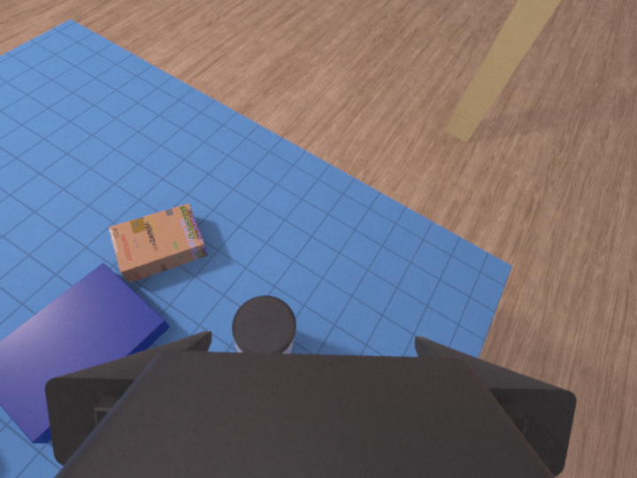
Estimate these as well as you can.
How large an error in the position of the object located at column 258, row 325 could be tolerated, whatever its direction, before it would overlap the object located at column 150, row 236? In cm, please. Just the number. 13.0
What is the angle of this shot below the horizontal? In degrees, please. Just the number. 60
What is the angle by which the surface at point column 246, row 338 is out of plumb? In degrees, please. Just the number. 90
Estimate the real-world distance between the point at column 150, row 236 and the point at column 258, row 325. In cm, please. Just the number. 23.1
